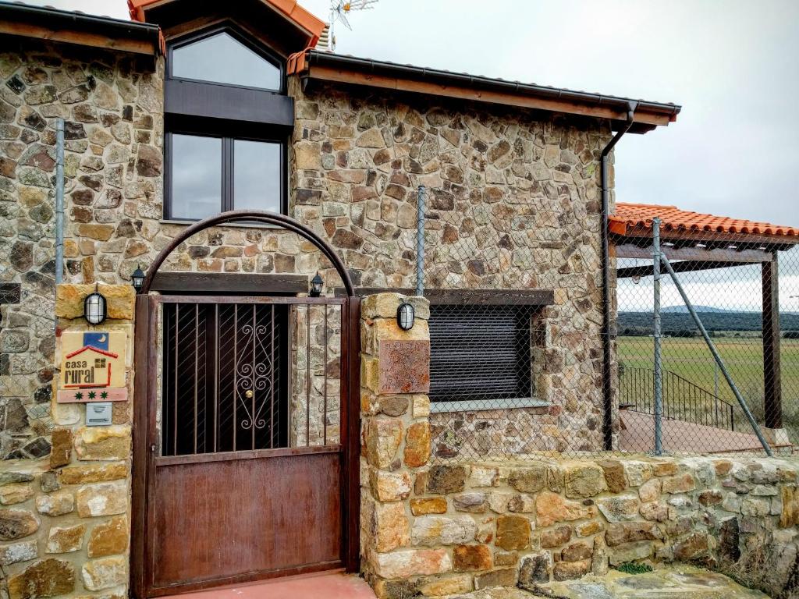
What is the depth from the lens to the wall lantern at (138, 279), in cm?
569.9
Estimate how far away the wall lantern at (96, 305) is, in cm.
313.5
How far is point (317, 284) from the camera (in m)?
6.258
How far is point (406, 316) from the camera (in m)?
3.600
